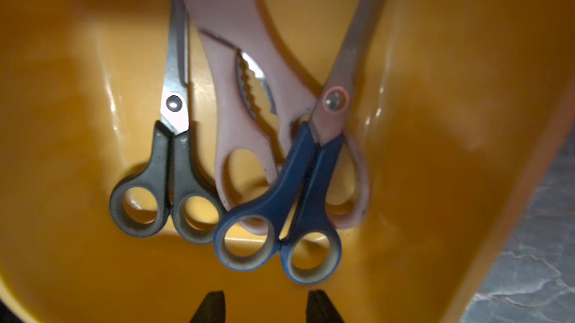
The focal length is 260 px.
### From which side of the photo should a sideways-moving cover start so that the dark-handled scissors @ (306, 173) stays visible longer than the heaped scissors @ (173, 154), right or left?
left

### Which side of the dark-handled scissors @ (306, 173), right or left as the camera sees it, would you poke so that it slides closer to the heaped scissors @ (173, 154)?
right

